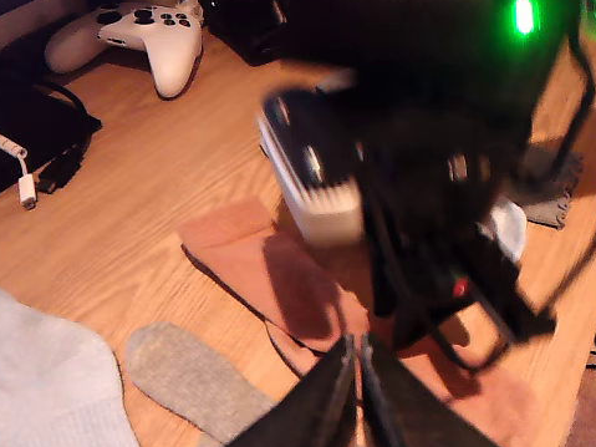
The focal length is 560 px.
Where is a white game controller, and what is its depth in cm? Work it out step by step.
Pixel: (162, 31)
Endpoints: (63, 27), (195, 58)
Apparent span = sqrt((195 - 63)^2 + (58 - 27)^2) = 136 px
Actual span: about 13.5 cm
Depth = focal length * actual span / apparent span = 560 * 13.5 / 136 = 55.6 cm
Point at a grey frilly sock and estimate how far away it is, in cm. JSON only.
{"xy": [40, 374], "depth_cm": 32.1}
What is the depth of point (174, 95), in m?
0.537
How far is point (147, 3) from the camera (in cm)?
58.6
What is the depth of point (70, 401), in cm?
31.6
